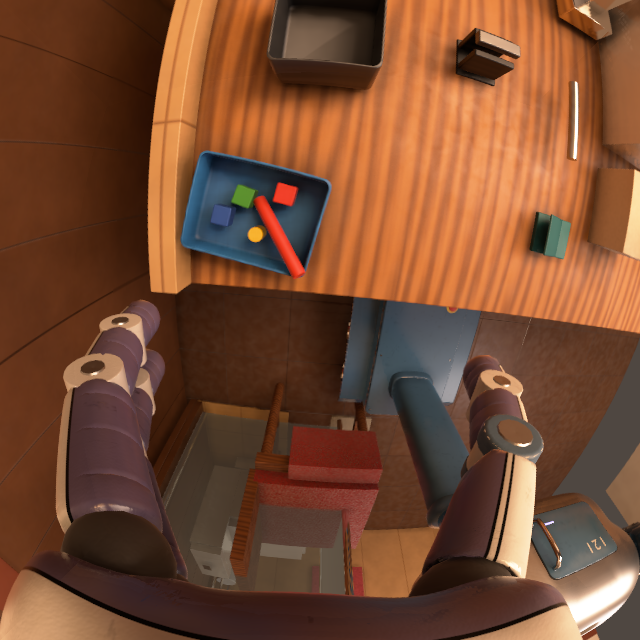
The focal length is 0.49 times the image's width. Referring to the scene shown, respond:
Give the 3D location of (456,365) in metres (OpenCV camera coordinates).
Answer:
(0.573, 0.191, 1.231)

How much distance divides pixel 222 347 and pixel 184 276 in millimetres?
1098

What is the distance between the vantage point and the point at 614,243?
0.316 meters

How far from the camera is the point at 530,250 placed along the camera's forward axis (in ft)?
1.270

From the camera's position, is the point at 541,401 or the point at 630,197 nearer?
the point at 630,197

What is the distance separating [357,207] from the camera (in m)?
0.378

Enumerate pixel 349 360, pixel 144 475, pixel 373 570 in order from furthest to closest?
pixel 373 570
pixel 349 360
pixel 144 475

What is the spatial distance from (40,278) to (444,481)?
1.077m

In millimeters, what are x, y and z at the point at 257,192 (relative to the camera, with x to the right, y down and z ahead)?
(-77, -156, 361)

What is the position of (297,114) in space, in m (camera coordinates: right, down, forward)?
(-0.028, -0.254, 0.333)

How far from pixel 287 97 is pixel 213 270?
250 mm

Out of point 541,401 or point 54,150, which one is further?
point 541,401

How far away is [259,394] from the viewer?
153.3 centimetres

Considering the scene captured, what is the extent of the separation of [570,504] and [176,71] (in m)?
0.834

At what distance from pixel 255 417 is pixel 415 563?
1.633 metres

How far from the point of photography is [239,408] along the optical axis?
1.552m

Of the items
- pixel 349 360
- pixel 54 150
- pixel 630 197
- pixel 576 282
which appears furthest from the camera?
pixel 349 360

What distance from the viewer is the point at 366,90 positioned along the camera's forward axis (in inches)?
12.55

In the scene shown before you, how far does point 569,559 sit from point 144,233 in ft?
4.548

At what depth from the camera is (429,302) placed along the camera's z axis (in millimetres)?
425

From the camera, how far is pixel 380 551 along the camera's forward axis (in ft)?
6.064

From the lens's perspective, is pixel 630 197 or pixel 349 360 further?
pixel 349 360

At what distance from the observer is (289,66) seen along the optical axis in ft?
0.850
